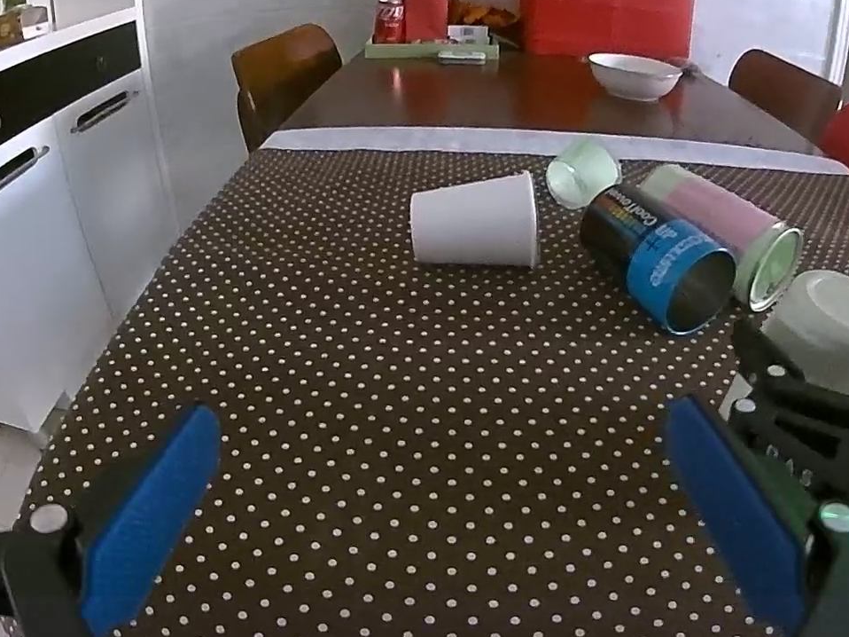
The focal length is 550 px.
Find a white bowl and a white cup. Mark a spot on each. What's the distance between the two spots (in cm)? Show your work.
White bowl: at (640, 79), depth ≈ 85.3 cm
White cup: at (482, 224), depth ≈ 38.4 cm
Gap across the image ≈ 40.6 cm
Depth gap = 85.3 − 38.4 = 46.9 cm
Distance = √(gap across the image² + depth gap²) = √(40.6² + 46.9²) = 62.0 cm
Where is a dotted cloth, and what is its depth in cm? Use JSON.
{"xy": [443, 539], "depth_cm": 22.3}
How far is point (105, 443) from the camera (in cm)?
25.1
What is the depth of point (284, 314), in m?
0.363
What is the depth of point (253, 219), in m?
0.480
